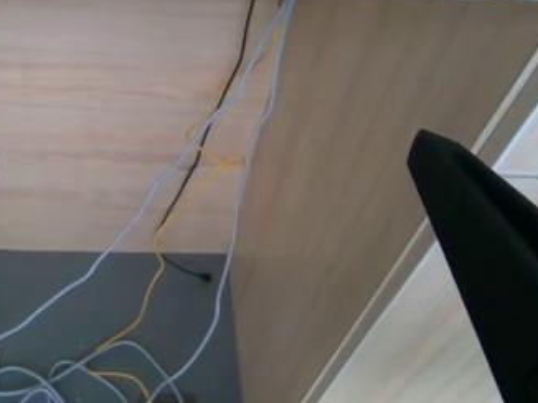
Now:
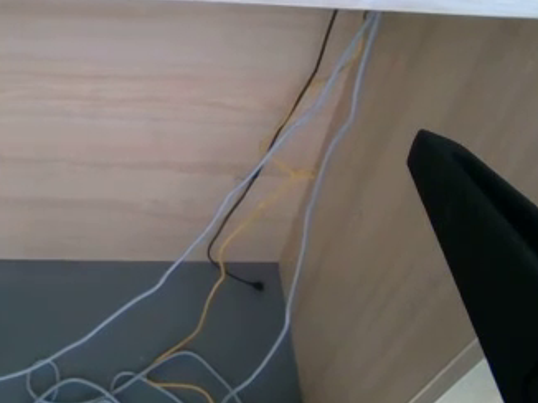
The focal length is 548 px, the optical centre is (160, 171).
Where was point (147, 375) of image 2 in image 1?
[86, 364]
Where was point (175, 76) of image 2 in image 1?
[101, 64]
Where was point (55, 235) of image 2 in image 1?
[0, 223]
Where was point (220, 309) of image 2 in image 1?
[163, 299]
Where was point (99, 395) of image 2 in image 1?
[37, 383]
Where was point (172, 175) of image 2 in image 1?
[109, 164]
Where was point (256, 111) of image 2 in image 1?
[186, 100]
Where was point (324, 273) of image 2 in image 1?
[256, 263]
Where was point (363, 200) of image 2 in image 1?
[283, 189]
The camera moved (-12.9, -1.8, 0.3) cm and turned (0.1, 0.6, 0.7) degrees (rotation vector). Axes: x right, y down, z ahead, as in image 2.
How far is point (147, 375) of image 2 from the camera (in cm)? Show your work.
Match in image 1: (86, 364)
Lens distortion: small
Corrected for the turn = (86, 364) rotated by (-0.1, -0.6, -0.7) degrees = (82, 366)
Shift in x = 82 - 147 = -65 px
Pixels from centre = 82 - 160 = -78 px
Depth = (focal length · move right - pixels from centre · move ahead) / shift = (548 · (-12.9) - (-78) · 0.3) / (-65) = (-7069.2 - (-23.4)) / (-65) = -7045.8 / (-65) = 108.4 cm
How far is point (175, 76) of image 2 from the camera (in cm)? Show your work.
Match in image 1: (101, 64)
Lens distortion: small
Corrected for the turn = (101, 64) rotated by (-0.1, -0.6, -0.7) degrees = (94, 66)
Shift in x = 94 - 175 = -81 px
Pixels from centre = 94 - 160 = -66 px
Depth = (focal length · move right - pixels from centre · move ahead) / shift = (548 · (-12.9) - (-66) · 0.3) / (-81) = (-7069.2 - (-19.8)) / (-81) = -7049.4 / (-81) = 87.0 cm
